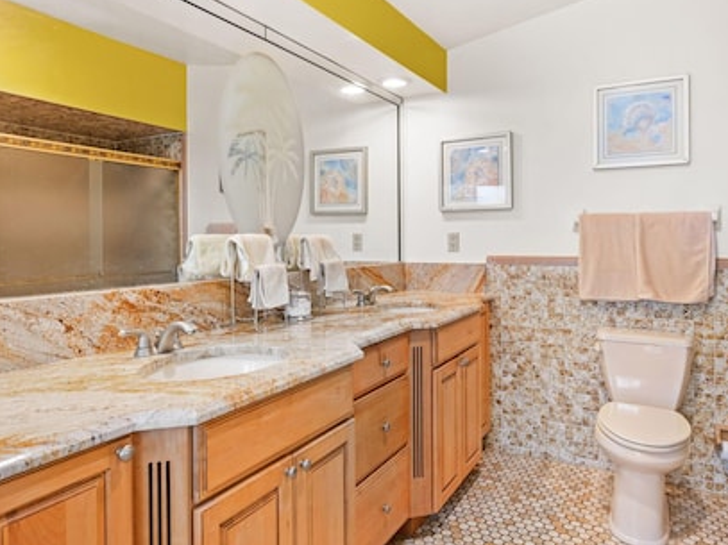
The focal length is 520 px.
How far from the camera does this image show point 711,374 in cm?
231

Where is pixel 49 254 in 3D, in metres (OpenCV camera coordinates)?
(-0.87, -0.05, 1.49)

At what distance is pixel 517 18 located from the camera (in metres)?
2.61

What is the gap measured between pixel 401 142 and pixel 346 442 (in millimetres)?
1969

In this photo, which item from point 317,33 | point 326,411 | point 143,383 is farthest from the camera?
point 317,33

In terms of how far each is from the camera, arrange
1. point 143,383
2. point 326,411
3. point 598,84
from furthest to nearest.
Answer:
point 598,84
point 326,411
point 143,383

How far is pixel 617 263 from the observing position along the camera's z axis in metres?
2.42

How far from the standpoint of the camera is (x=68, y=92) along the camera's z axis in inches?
59.3

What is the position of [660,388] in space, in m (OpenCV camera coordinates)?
(1.28, 0.50, 2.25)

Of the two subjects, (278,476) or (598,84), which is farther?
(598,84)

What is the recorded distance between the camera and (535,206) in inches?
105

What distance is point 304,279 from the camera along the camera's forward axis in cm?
235

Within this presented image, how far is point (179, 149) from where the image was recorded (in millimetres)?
1856

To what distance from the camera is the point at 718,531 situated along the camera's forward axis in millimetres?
2070

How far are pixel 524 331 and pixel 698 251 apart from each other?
0.88 m

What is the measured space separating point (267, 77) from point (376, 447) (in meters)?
1.47

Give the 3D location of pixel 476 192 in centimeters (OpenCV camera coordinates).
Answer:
(62, -44, 282)

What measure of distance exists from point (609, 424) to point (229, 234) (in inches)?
64.2

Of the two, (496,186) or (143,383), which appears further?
(496,186)

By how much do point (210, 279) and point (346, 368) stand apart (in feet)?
2.16

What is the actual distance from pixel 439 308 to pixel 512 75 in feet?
4.35

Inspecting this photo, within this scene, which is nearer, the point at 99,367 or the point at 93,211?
the point at 99,367

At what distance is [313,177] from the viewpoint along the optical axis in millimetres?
2542
